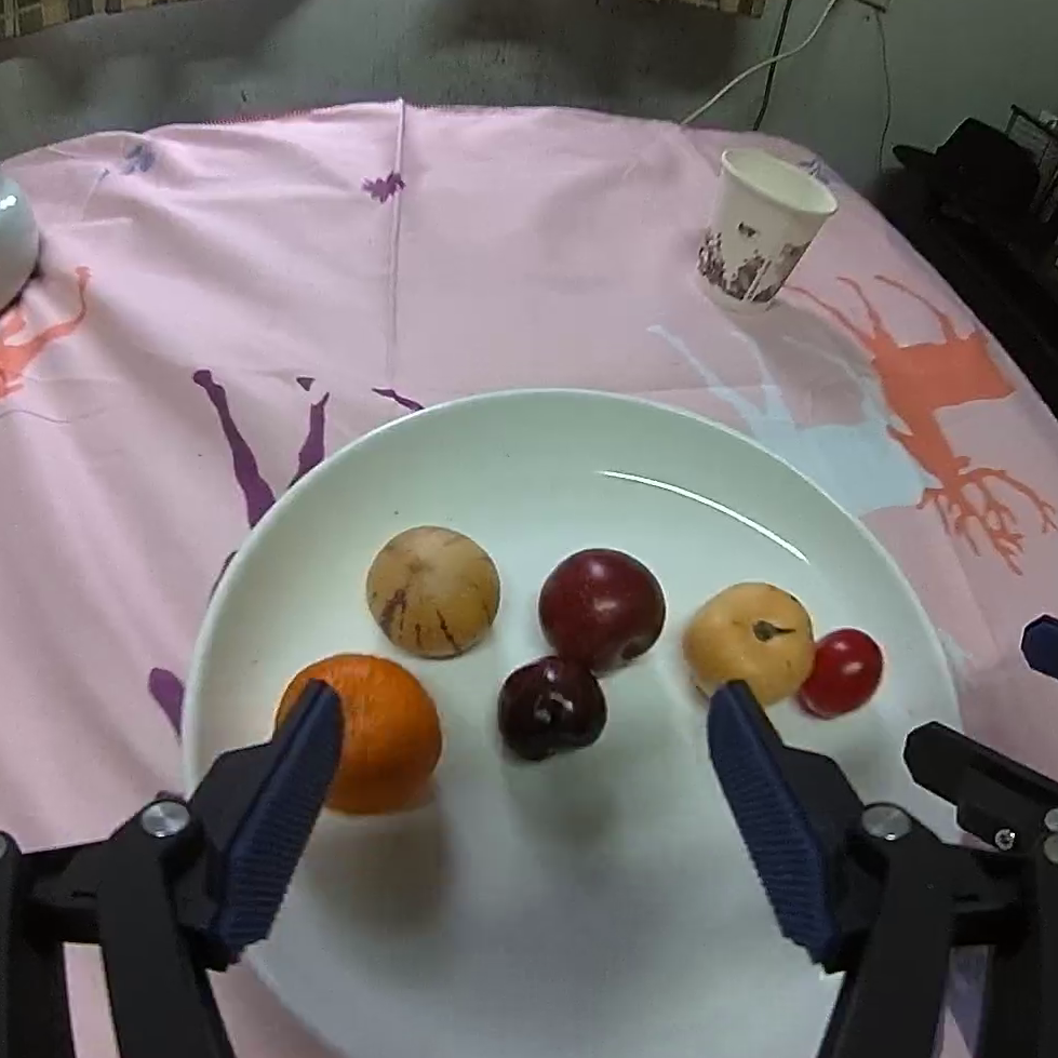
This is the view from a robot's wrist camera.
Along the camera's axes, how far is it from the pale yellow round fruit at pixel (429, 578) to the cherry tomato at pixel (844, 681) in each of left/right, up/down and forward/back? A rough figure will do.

right 14 centimeters; down 4 centimeters; forward 1 centimeter

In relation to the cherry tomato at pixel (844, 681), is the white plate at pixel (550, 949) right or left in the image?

left

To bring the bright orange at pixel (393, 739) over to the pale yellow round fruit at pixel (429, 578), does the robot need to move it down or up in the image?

up

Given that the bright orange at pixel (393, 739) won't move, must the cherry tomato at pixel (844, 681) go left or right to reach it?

left

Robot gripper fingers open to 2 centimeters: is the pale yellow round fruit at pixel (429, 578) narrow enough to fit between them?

no

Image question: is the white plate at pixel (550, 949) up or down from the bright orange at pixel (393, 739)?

down

